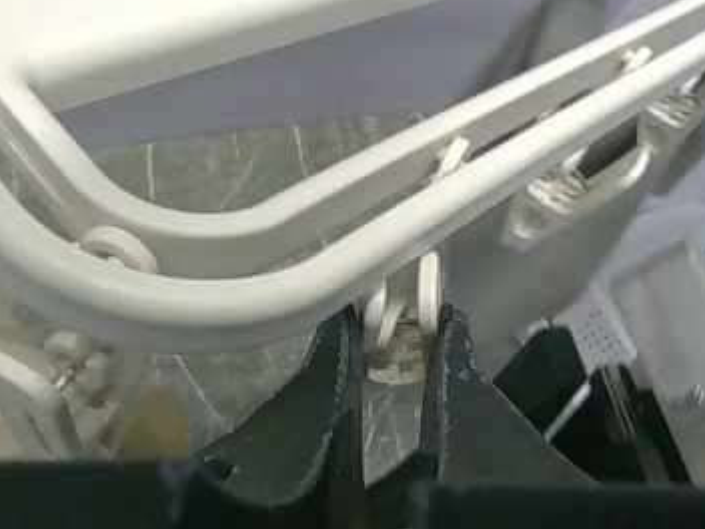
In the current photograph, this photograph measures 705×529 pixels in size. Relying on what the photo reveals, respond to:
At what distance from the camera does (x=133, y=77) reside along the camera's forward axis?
13.6cm

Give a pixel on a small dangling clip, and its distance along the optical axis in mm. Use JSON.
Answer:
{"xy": [399, 315], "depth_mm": 134}

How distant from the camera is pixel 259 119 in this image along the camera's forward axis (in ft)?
2.49

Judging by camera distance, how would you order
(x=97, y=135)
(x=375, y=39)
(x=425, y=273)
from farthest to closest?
(x=375, y=39)
(x=97, y=135)
(x=425, y=273)

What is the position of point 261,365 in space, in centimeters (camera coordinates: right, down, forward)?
(-7.0, 7.9, 63.4)

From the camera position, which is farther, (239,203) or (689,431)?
(239,203)

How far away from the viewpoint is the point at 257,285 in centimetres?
11.6

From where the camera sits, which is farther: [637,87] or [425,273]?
[637,87]

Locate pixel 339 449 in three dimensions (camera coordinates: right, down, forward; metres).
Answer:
(-0.001, 0.019, 0.084)

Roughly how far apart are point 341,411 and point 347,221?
0.06 metres

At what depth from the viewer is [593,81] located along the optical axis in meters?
0.18

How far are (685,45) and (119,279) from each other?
15.9 cm

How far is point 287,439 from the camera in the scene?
0.284 feet

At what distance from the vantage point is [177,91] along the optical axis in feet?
2.21

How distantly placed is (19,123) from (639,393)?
0.591 feet

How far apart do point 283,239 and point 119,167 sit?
0.58 meters

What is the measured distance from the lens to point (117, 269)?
110 mm

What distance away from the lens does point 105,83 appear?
133 millimetres
